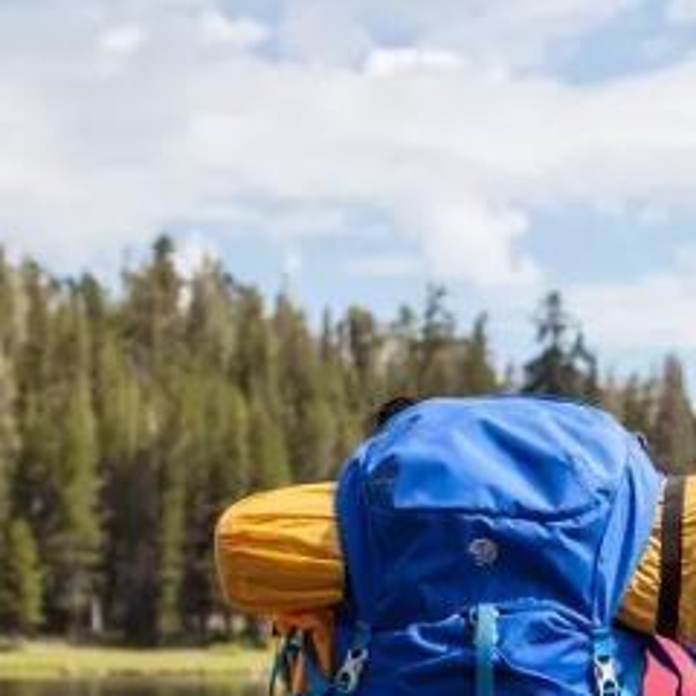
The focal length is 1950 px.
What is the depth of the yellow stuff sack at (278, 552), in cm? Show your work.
Edge pixels: (280, 487), (280, 620)
Physical size ≈ 27.0 cm
Apparent size = 620 - 487 = 133 px
Depth = focal length * physical size / apparent size = 1950 * 27.0 / 133 = 395.9 cm
